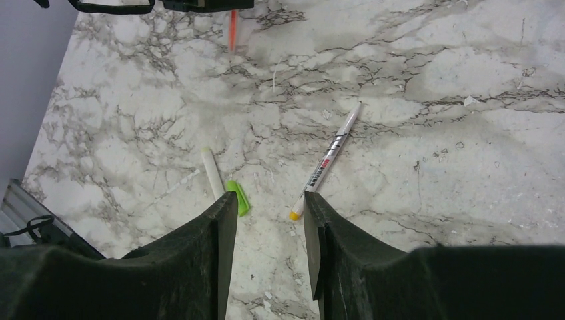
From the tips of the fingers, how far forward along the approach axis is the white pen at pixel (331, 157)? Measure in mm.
Close to 96 mm.
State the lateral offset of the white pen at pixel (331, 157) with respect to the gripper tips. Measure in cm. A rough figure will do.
Maybe 5 cm right.
